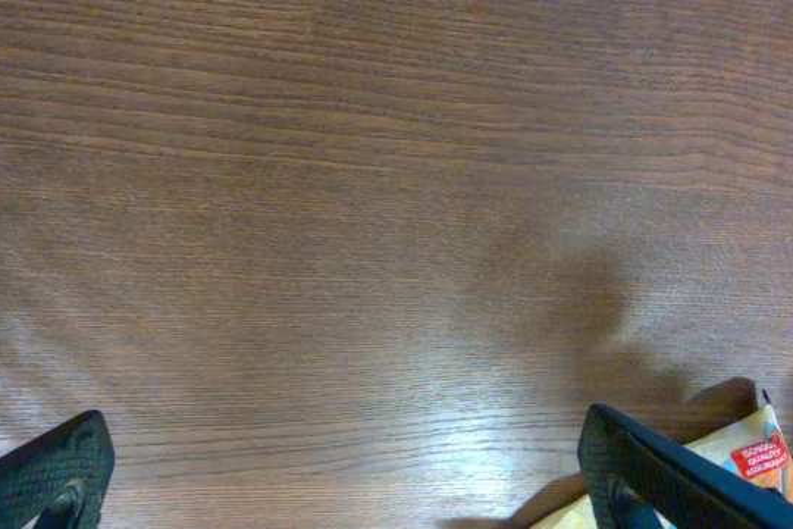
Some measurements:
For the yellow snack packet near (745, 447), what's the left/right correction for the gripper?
right: 22.8 centimetres
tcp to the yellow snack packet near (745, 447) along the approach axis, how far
12.7 centimetres
